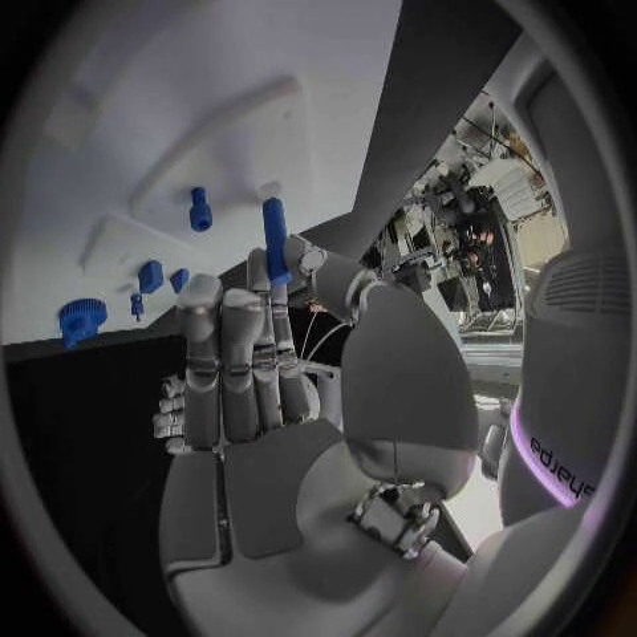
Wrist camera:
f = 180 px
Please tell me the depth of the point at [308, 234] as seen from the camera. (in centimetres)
~24.0 centimeters.

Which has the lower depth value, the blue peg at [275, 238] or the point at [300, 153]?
The point at [300, 153].

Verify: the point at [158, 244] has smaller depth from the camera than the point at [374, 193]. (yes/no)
Yes.

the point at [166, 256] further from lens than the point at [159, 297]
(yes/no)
No.

